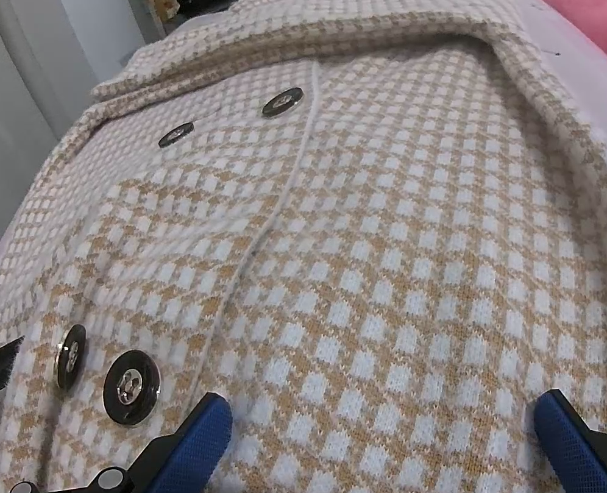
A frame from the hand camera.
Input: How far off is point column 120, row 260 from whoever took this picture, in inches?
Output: Approximately 6.4 inches.
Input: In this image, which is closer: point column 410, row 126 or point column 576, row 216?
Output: Point column 576, row 216 is nearer.
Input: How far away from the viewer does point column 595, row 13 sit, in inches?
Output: It's roughly 10.3 inches from the lens.
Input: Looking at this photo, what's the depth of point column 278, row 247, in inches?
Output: The depth is 5.7 inches.
